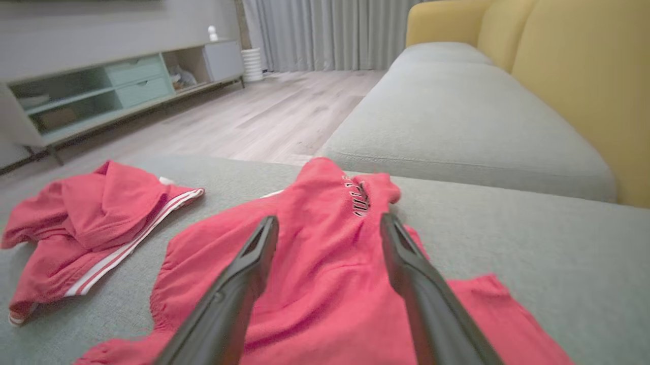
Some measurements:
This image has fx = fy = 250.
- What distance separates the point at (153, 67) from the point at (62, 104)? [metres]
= 0.648
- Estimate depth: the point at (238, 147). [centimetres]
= 146.9
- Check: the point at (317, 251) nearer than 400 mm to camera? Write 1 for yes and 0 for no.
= 1
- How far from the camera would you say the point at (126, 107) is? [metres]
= 1.740
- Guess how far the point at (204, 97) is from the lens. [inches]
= 104.6
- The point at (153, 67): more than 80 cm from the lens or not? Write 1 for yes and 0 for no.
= 1
